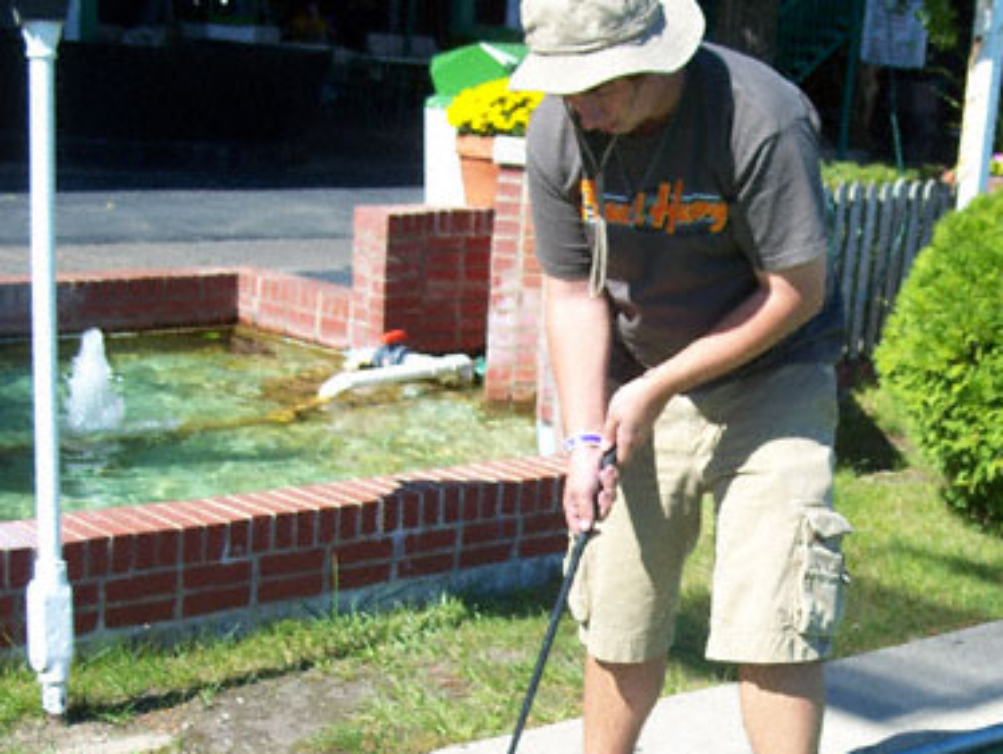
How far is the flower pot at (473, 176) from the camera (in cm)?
902.3
